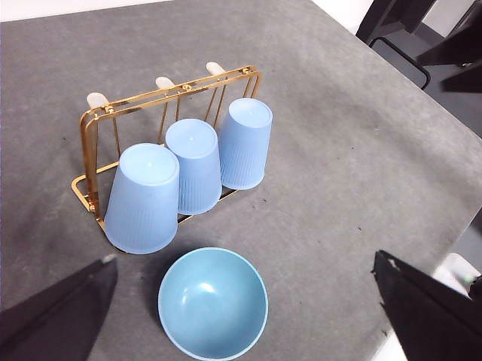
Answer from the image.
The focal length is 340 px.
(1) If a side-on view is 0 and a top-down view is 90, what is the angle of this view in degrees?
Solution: 50
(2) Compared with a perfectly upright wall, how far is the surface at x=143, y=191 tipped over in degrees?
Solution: 14
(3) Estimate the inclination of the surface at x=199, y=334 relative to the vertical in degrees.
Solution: 68
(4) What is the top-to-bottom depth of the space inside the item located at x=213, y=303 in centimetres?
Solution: 4.0
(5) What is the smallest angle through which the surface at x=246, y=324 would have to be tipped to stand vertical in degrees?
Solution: 44
